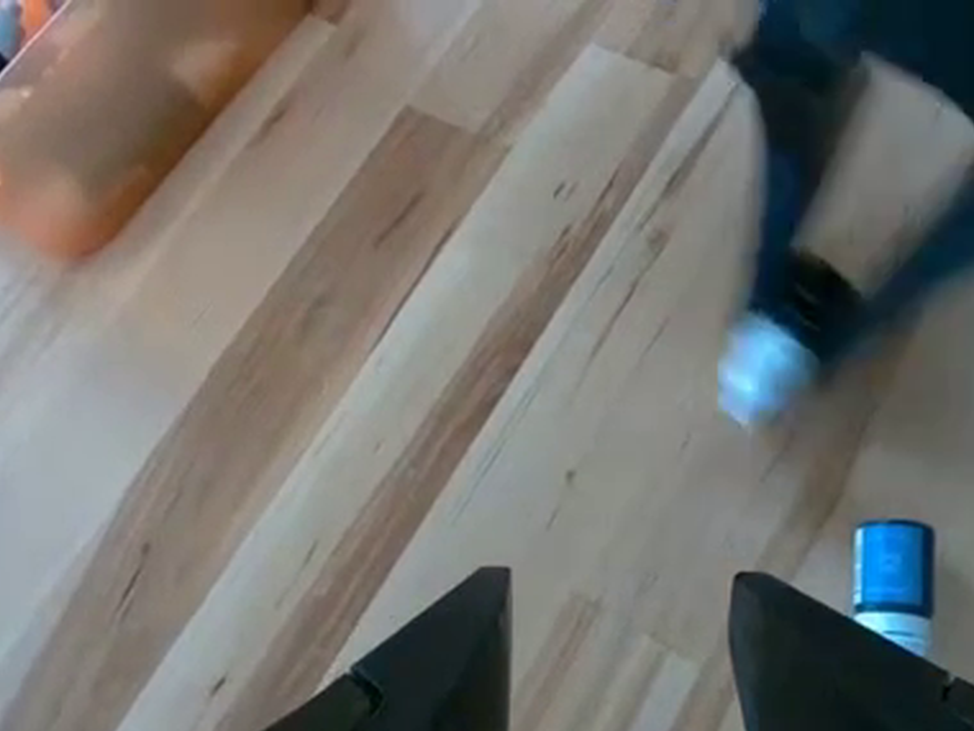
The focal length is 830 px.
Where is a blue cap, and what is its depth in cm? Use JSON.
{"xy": [893, 539], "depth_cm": 20.9}
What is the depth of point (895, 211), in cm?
25.5
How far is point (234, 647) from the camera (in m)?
0.236
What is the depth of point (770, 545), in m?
0.229
